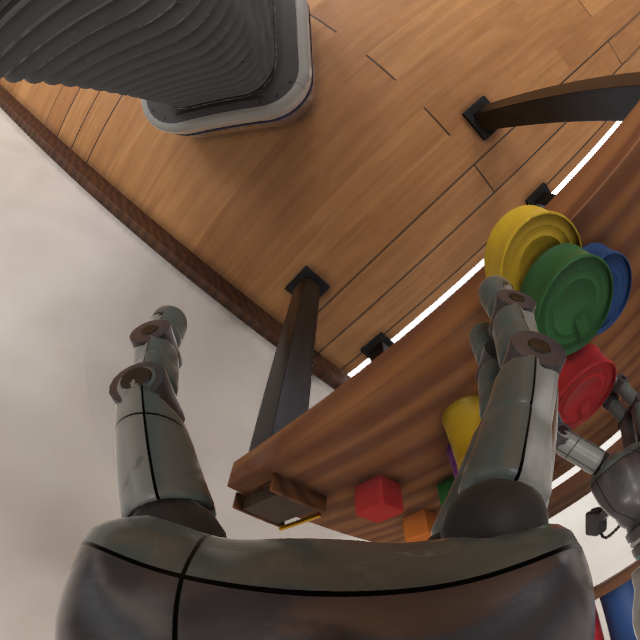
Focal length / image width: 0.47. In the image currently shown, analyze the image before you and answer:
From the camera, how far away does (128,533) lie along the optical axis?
30 millimetres

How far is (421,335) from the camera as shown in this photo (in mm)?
294

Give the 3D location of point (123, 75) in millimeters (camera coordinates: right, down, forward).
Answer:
(-313, -390, 293)

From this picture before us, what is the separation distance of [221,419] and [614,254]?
2.679 ft

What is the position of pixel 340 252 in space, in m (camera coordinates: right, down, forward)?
(0.072, -0.237, 1.040)

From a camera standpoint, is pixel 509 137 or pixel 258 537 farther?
pixel 509 137

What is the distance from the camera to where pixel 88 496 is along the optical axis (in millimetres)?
353

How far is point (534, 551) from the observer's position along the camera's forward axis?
2.2 centimetres

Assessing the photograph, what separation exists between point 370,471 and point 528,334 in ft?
1.182

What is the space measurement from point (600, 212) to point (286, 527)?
0.588 meters

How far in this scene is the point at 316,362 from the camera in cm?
117.9

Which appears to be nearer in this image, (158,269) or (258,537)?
(258,537)

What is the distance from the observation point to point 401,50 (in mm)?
677

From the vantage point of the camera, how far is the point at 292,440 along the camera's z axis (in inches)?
14.11

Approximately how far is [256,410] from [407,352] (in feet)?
2.103

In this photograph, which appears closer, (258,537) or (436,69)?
(258,537)

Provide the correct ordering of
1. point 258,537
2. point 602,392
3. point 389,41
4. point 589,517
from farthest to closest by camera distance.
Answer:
point 389,41 → point 258,537 → point 602,392 → point 589,517

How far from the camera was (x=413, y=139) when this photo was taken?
833mm

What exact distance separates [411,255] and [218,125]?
763 millimetres

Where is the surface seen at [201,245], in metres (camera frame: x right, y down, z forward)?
(-0.442, -0.278, 1.041)

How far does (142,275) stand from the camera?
830mm

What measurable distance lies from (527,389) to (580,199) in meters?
0.283

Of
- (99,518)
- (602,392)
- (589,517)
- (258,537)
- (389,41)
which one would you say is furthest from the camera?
(389,41)
